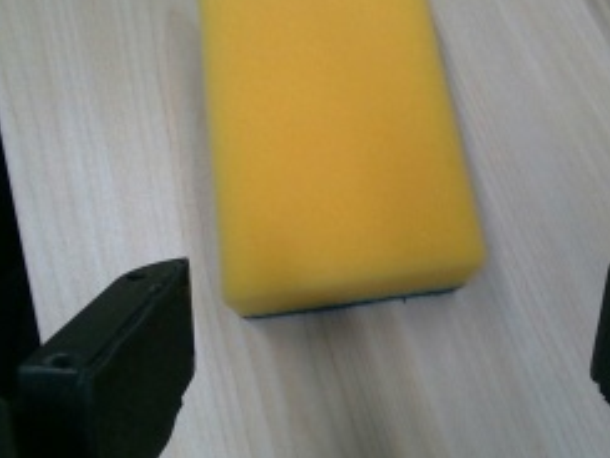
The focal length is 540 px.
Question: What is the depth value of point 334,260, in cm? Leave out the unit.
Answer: 14.0

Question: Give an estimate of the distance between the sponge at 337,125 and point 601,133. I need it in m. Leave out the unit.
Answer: 0.101

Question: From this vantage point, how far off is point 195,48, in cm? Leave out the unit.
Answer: 20.1

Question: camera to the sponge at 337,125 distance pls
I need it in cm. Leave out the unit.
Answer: 15.1

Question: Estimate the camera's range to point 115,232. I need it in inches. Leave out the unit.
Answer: 7.1

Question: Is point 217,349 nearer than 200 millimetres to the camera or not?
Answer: Yep.

